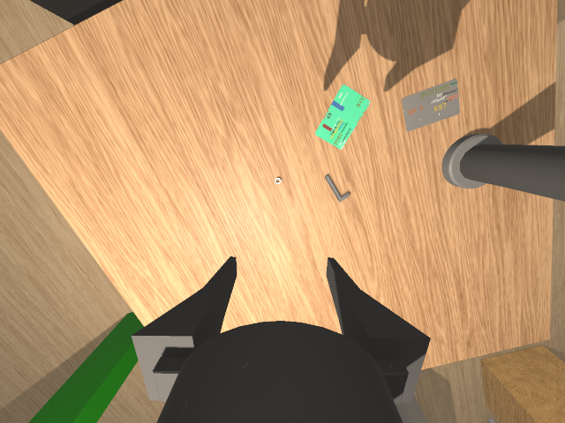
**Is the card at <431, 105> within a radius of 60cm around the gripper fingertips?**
Yes

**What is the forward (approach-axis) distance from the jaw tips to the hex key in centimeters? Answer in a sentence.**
The gripper's remaining advance to be level with the hex key is 24.8cm.

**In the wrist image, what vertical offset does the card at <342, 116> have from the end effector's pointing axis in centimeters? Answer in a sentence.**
For the arm to point straight at the card at <342, 116>, its up/down shift in the gripper's own frame is 11.8cm up.

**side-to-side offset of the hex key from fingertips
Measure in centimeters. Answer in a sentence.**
The left-right offset of the hex key with respect to the end effector is 9.6cm right.

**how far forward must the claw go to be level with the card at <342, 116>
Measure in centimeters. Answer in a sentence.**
To be level with the card at <342, 116>, the gripper must still advance 25.6cm.

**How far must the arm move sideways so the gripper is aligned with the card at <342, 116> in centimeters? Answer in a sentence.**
In the left-right direction, the card at <342, 116> is displaced from the claw by 9.8cm right.

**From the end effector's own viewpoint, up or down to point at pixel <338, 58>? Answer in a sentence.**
To point straight at pixel <338, 58>, the robot's hand shifts in its camera picture up.

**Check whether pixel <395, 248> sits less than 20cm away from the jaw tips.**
No

